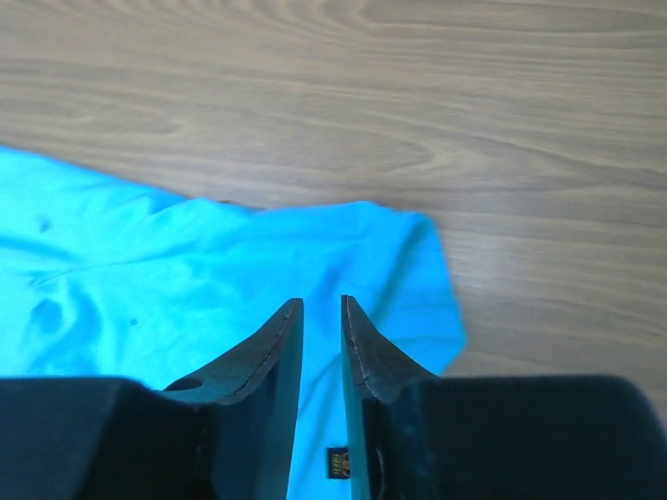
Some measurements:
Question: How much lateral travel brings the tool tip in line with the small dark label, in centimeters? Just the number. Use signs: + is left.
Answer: -0.6

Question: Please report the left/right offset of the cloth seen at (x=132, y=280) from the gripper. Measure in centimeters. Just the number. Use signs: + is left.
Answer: +11.4

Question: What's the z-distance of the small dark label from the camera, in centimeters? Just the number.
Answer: 22.7

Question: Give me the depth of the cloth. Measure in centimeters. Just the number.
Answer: 24.1

